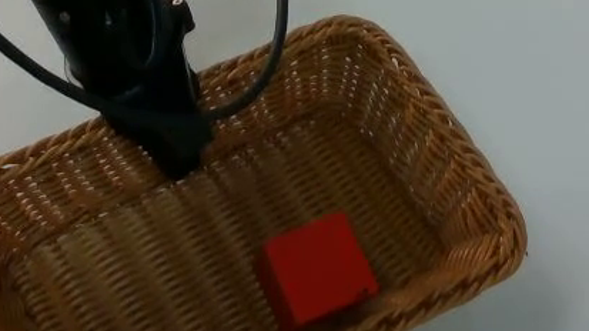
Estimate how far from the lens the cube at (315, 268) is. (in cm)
46.9 cm

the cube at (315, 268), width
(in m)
0.059 m

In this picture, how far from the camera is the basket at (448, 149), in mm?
515 mm

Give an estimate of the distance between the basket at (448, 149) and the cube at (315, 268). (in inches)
4.5 in

